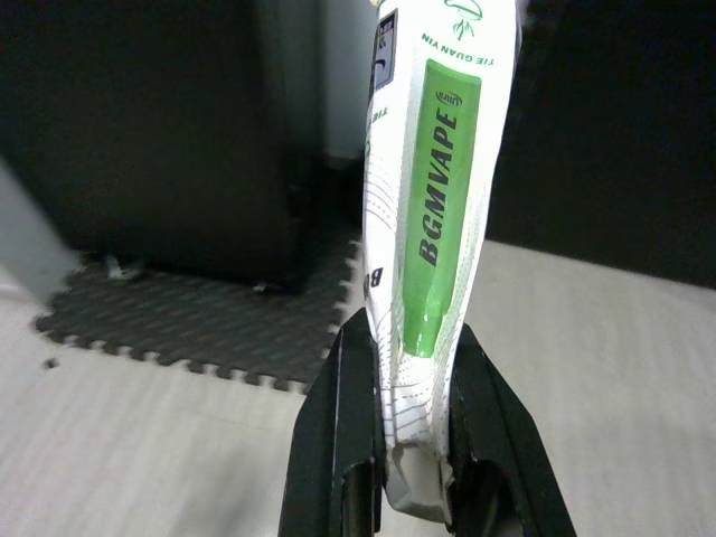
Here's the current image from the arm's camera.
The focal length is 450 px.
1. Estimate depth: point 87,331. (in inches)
Seen from the camera, point 87,331 lies at a depth of 35 in.
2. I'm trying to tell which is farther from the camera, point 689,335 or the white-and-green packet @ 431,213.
Given point 689,335 and the white-and-green packet @ 431,213, the farther one from the lens is point 689,335.
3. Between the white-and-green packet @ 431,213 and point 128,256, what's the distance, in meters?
The estimated distance from point 128,256 to the white-and-green packet @ 431,213 is 1.01 m.
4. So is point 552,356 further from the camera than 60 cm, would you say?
Yes.
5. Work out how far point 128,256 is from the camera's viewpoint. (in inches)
Point 128,256 sits 37 in from the camera.
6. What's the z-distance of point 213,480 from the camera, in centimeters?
The estimated depth of point 213,480 from the camera is 75 cm.
